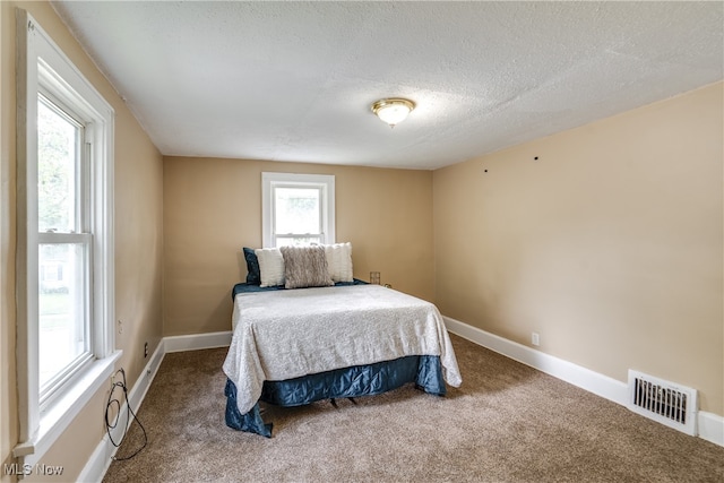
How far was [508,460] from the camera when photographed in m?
1.85

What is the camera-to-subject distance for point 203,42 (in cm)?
155

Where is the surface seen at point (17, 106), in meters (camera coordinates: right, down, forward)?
(-1.09, -0.43, 1.10)

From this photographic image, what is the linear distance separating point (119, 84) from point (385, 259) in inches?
128

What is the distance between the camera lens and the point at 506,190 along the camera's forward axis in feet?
11.6

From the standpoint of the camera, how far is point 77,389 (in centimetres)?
149

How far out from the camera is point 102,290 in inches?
71.9

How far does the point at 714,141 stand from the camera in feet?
6.59

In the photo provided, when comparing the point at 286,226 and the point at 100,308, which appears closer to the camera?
the point at 100,308

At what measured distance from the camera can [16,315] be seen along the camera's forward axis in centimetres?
110

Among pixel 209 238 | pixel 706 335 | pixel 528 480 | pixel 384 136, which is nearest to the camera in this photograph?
pixel 528 480

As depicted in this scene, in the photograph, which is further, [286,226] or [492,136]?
[286,226]

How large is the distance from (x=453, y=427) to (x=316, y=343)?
3.35 ft

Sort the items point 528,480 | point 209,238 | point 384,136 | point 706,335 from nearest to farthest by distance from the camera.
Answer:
point 528,480 → point 706,335 → point 384,136 → point 209,238

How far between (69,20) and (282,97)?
1.04 meters

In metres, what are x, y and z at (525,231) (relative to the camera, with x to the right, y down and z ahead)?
(1.56, -0.10, 3.30)

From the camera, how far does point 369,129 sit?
2869mm

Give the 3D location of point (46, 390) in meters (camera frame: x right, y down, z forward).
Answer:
(-1.23, 0.58, 1.35)

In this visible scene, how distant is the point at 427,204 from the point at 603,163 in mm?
2308

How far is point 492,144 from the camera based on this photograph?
3344 millimetres

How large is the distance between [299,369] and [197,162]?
106 inches

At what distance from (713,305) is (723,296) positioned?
75mm

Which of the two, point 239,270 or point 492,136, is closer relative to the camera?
point 492,136
